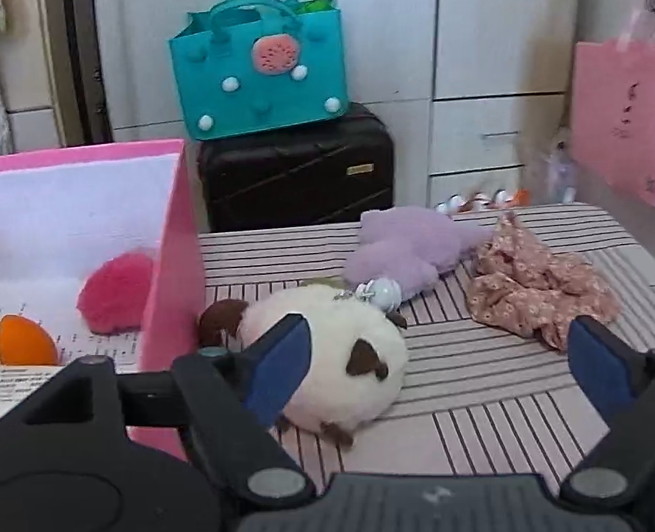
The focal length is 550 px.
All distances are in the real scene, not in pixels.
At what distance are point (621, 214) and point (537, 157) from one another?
0.953ft

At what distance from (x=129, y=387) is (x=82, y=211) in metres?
0.310

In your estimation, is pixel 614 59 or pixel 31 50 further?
pixel 31 50

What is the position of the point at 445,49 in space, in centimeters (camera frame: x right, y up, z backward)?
(24.8, 46.9, -110.4)

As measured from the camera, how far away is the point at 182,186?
326 millimetres

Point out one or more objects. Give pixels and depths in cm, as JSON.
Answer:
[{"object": "open pink box", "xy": [167, 259], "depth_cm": 25.6}, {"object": "teal tote", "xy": [259, 67], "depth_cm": 87.6}, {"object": "crumpled pink floral cloth", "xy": [534, 288], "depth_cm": 34.9}, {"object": "striped table cover", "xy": [490, 405], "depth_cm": 30.2}, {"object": "purple plush", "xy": [409, 251], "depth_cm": 37.7}, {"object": "pink paper bag", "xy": [637, 126], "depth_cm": 82.8}]

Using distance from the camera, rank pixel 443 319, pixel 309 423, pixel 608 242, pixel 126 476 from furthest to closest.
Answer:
pixel 608 242, pixel 443 319, pixel 309 423, pixel 126 476

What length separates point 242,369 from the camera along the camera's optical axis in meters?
0.112

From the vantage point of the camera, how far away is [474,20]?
1072mm

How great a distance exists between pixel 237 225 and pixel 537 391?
764mm

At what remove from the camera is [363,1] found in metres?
1.021

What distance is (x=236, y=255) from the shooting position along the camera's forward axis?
438 millimetres

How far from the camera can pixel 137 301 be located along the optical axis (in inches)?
13.81

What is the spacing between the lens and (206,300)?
39.4 cm

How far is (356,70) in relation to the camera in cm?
110.5

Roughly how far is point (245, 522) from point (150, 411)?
1.61 inches

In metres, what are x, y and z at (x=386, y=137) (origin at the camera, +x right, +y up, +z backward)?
(0.106, 0.235, -0.984)

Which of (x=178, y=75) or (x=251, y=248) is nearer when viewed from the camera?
(x=251, y=248)
